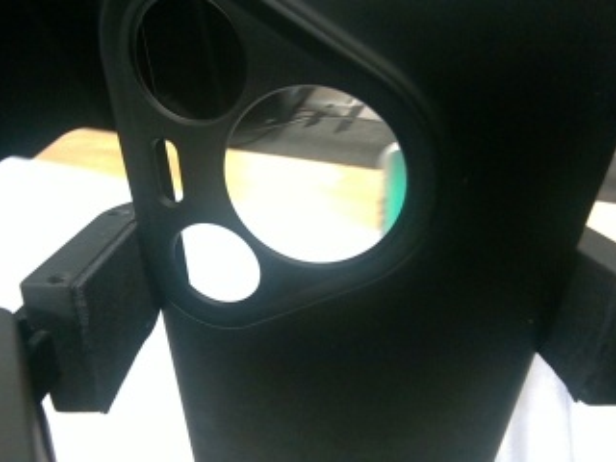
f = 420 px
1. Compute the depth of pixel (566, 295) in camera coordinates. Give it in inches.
about 3.2 inches
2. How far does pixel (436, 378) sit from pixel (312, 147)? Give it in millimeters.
about 1291 millimeters
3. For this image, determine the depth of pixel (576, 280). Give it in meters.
about 0.078 meters
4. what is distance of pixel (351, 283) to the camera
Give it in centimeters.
about 8.1 centimeters
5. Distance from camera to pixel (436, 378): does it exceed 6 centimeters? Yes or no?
yes
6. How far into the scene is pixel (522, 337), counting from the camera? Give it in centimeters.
about 8.3 centimeters
